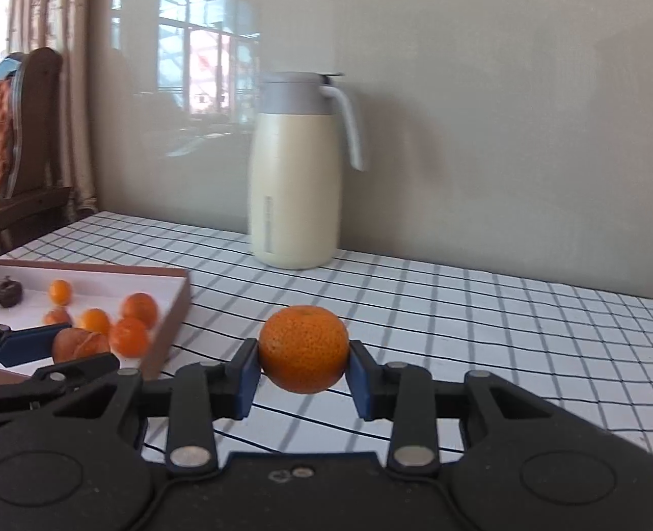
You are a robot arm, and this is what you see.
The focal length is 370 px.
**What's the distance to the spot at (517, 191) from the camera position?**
53.9 cm

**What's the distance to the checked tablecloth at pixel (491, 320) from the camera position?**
44.0 cm

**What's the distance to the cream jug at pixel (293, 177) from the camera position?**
49.4 cm

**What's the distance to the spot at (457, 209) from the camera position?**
58.0 cm

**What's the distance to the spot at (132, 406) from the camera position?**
7.3 cm

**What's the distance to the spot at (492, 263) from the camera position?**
59.0 cm

